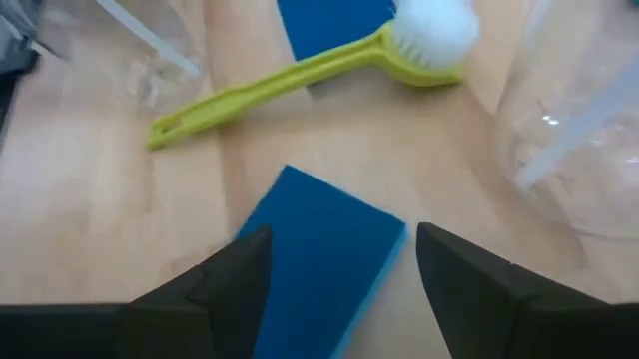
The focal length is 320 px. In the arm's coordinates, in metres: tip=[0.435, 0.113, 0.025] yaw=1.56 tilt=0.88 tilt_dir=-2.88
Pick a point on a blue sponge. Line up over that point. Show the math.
Blue sponge: at (337, 238)
Where the gripper would land: (360, 252)
Error right in the picture ≈ -0.009 m
Error up in the picture ≈ 0.006 m
Picture right, in the arm's axes = (cos(yaw), sin(yaw)) = (cos(1.56), sin(1.56)) = (0.011, 1.000)
Picture up, in the arm's axes = (-sin(yaw), cos(yaw)) = (-1.000, 0.011)
Move = error right × picture right + error up × picture up = -0.009 × (0.011, 1.000) + 0.006 × (-1.000, 0.011) = (-0.006, -0.009) m
Target = tip + move = (0.435, 0.113) + (-0.006, -0.009) = (0.429, 0.104) m
Distance to move = √((-0.006)² + (-0.009)²) = 0.011 m
Lined up already (within 0.02 m)? 0.011 < 0.02, so yes
